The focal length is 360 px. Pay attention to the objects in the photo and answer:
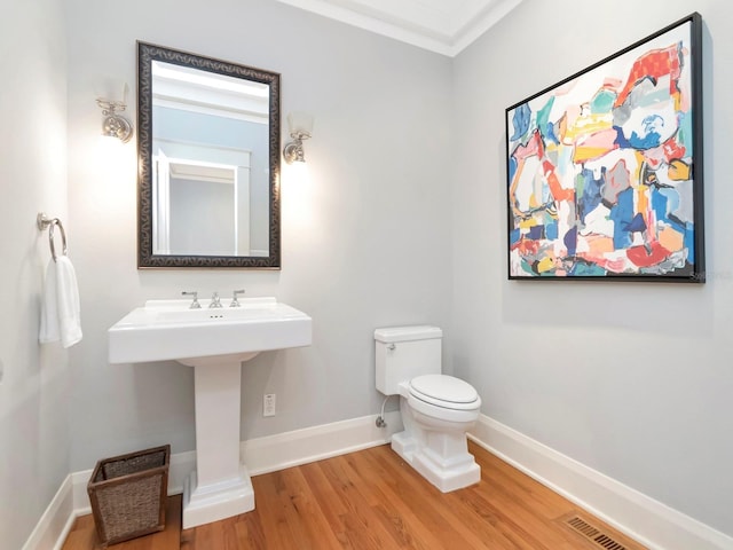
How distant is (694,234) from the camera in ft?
4.18

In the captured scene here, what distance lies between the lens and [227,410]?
1.61 m

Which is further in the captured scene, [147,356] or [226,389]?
[226,389]

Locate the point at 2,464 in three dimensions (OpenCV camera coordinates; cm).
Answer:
(-107, 56, 107)

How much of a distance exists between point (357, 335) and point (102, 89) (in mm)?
1722

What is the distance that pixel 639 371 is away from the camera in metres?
1.47

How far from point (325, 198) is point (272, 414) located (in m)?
1.24

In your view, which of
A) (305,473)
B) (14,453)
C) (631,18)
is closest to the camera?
(14,453)

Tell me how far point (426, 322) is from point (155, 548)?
1.75 meters

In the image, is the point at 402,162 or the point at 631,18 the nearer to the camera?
the point at 631,18

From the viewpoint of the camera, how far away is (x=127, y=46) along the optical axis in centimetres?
168

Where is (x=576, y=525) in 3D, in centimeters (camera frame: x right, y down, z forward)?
(90, 107, 154)

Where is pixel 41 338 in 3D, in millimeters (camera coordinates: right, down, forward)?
(-1185, 232, 1315)

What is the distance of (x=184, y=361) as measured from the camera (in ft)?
4.63

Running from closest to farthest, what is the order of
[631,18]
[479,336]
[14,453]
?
[14,453] → [631,18] → [479,336]

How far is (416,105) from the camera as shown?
2.36m

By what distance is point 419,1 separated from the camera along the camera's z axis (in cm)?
223

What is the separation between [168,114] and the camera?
1.76 m

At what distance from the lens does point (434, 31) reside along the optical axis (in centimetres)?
232

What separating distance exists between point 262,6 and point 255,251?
4.33ft

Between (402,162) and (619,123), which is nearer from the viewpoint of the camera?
(619,123)

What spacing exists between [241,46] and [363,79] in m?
0.71

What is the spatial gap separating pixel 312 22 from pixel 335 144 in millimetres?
694
